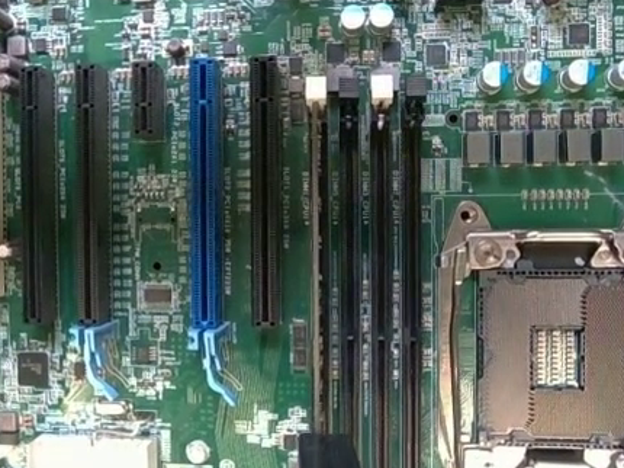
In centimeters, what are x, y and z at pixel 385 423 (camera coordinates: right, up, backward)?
(2.5, -6.4, -19.4)

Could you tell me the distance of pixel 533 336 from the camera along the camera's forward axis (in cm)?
19.3

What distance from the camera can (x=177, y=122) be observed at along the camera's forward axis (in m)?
0.200

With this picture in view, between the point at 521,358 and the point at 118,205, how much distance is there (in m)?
0.148

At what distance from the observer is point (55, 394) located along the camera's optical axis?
203 mm

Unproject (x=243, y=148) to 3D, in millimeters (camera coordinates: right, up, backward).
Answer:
(-24, 30, -199)

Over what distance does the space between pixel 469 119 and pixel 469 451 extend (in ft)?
0.362

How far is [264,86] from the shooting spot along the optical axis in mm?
190

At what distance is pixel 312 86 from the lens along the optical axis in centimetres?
17.9

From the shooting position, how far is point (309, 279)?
197 mm

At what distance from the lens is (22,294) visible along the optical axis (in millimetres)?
203

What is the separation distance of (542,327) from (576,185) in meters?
0.048

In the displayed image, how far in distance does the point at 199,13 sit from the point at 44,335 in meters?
0.128

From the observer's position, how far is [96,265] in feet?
0.633
